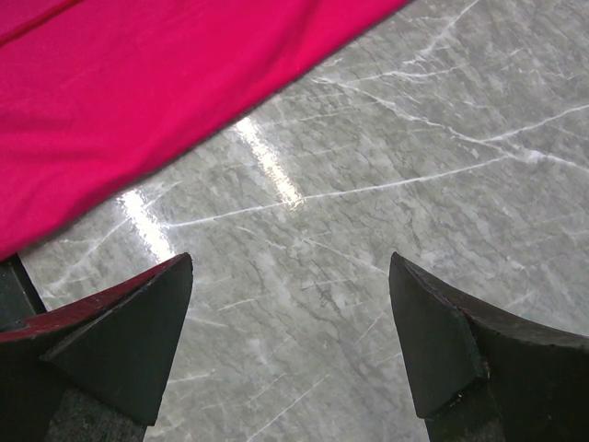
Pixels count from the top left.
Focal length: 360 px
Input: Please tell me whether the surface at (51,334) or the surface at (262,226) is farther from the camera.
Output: The surface at (262,226)
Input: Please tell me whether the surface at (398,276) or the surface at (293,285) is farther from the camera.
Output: The surface at (293,285)
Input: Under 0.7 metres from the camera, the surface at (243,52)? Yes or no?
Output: Yes
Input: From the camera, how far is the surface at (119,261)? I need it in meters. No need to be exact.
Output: 0.30 metres
